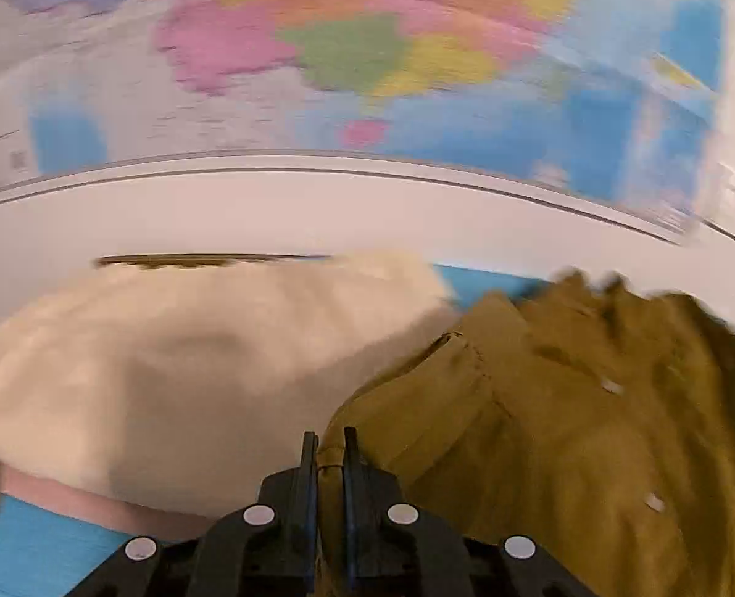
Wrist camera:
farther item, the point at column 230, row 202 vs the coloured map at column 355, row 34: point at column 230, row 202
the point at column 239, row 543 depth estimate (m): 0.062
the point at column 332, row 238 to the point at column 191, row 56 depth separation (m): 0.116
